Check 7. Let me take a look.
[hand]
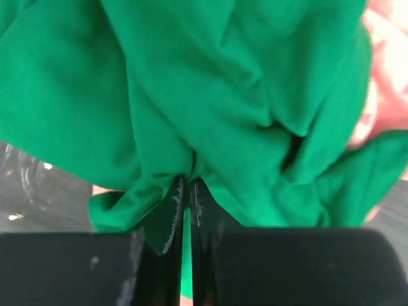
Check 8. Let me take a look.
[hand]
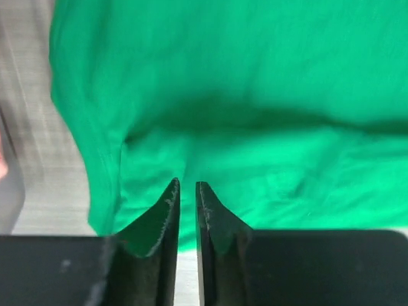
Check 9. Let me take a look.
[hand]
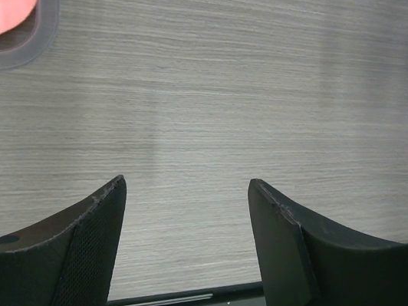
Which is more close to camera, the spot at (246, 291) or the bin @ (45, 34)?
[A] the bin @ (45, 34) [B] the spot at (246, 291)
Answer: A
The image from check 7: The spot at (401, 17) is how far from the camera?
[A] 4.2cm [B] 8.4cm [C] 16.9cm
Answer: C
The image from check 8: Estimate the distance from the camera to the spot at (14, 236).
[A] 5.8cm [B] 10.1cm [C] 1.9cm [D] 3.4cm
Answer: D
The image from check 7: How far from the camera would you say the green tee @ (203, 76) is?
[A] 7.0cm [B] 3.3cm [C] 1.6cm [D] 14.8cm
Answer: D
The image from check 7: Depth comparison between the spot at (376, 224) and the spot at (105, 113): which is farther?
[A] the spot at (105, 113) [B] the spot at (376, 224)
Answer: B
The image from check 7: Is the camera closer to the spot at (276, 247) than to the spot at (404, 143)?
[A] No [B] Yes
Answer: B
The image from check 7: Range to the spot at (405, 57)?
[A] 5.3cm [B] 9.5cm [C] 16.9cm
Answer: C
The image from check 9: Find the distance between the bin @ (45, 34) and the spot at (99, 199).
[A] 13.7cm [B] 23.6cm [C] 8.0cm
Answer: B
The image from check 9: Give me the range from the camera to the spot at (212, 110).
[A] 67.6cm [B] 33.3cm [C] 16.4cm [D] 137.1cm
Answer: B
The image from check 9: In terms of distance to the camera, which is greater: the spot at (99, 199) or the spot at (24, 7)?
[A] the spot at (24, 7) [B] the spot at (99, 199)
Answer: A
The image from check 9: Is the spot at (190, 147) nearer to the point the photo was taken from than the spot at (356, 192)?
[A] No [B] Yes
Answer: B
